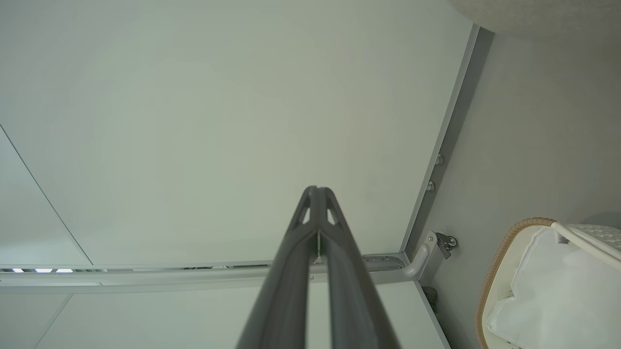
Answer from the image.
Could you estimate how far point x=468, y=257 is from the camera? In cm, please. The depth is 65.4 centimetres.
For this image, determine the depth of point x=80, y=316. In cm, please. 63.5 centimetres.
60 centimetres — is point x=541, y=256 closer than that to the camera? Yes
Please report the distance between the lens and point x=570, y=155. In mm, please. 396 millimetres from the camera.
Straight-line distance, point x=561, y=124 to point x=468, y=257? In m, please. It's about 0.405 metres.
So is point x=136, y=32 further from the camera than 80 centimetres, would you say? No
